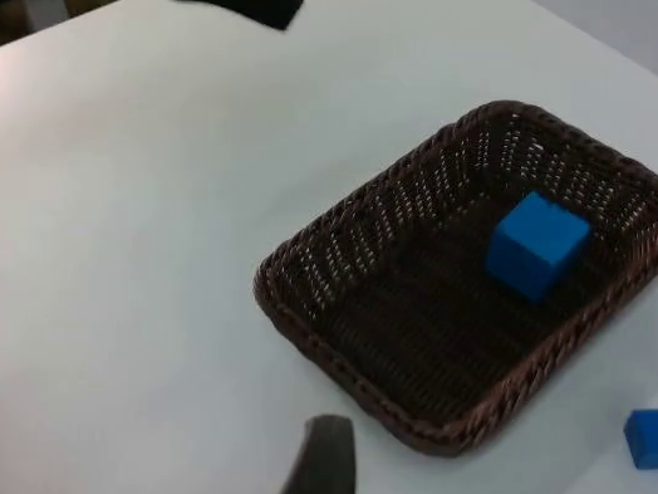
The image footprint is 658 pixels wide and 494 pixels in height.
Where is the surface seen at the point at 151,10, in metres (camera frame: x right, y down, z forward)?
(-0.200, -0.266, 0.867)

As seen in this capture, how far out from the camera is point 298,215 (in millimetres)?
660

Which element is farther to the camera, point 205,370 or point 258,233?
point 258,233

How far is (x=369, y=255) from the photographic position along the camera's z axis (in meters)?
0.602

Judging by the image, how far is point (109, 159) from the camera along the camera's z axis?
0.710 m

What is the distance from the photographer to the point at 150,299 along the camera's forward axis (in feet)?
1.979

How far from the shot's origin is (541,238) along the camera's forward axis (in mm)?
554

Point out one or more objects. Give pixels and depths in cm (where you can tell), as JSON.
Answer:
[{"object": "basket", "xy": [322, 341]}, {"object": "cube", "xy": [538, 244], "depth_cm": 55.1}]

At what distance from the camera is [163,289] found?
0.610 m

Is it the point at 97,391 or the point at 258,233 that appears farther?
the point at 258,233

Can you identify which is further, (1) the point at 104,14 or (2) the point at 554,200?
(1) the point at 104,14

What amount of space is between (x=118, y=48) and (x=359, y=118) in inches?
11.06

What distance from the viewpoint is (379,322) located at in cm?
57.6

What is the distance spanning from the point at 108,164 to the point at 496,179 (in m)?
0.350

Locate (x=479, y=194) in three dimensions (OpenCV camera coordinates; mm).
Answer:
(128, -45, 661)

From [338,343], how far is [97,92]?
1.284ft

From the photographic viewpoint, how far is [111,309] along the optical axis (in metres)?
0.597

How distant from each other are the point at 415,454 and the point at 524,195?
0.831ft
